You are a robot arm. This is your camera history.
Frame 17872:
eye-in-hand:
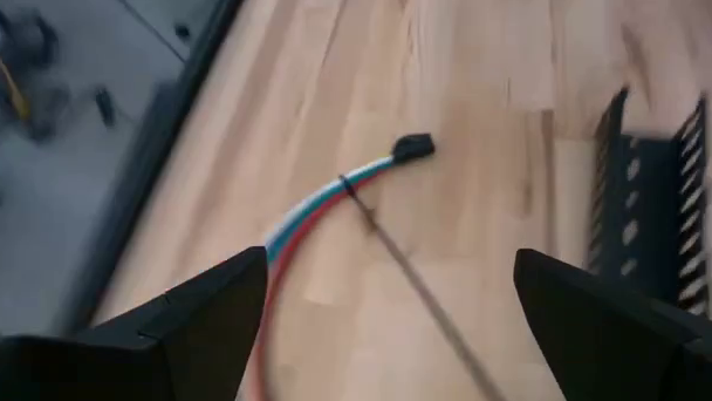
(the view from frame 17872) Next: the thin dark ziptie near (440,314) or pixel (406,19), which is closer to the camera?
The thin dark ziptie near (440,314).
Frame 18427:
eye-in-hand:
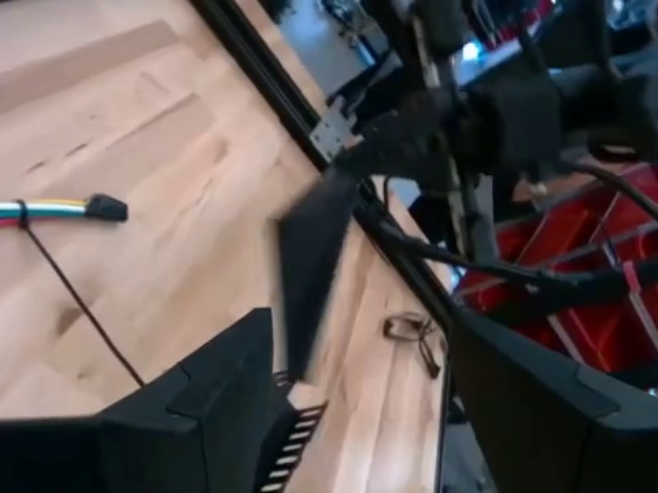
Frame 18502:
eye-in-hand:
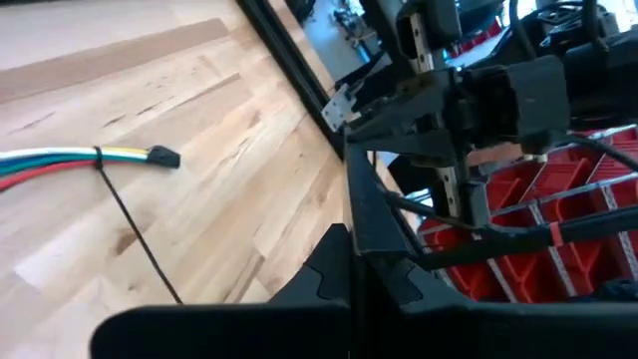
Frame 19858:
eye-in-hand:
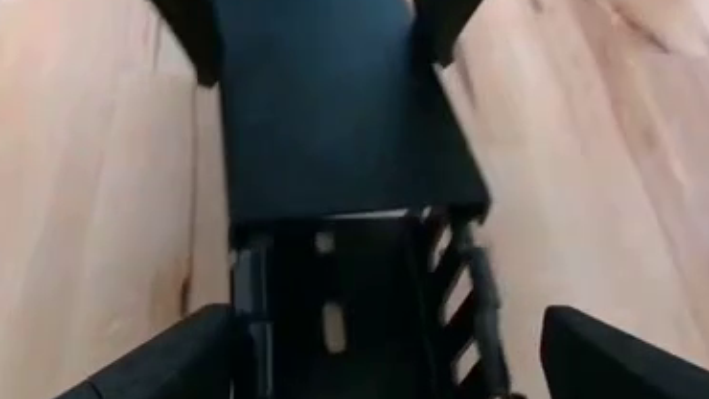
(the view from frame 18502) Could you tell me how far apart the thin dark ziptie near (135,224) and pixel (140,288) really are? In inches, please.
2.4 inches.
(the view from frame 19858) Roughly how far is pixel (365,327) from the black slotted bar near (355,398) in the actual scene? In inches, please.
0.6 inches.
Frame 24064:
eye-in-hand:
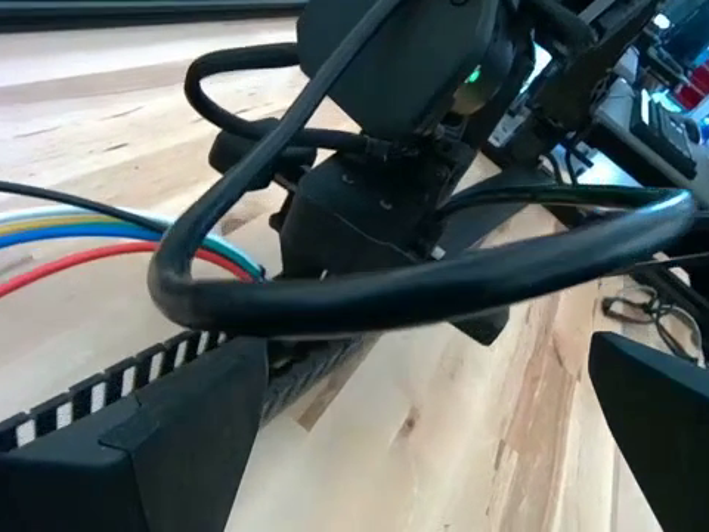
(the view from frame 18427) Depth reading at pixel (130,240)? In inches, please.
15.1 inches.
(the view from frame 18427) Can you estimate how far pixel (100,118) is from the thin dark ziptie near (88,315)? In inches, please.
7.4 inches.
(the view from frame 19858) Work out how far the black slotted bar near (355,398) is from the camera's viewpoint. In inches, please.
5.1 inches.
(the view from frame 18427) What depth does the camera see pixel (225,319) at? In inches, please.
17.1 inches.
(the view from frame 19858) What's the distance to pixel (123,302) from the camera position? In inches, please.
5.9 inches.
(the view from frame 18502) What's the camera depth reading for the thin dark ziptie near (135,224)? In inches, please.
12.2 inches.
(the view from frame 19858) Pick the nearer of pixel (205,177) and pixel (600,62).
Pixel (205,177).
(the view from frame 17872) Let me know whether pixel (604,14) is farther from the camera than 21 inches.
Nope.
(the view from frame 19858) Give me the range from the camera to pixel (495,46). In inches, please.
8.9 inches.
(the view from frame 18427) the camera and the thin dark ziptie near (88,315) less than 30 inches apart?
Yep.
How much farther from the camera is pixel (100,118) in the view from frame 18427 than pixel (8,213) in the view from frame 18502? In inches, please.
6.4 inches.
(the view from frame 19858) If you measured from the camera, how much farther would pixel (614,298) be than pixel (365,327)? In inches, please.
1.3 inches.
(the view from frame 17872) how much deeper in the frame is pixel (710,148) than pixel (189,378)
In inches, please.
7.7 inches.
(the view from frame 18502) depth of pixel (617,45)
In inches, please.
8.2 inches.
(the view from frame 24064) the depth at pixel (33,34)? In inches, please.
15.2 inches.
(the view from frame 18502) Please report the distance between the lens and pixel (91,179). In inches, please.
11.5 inches.
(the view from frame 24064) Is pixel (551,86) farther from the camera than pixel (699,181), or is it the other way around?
Pixel (699,181).
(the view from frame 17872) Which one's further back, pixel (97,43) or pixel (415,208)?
Pixel (97,43).
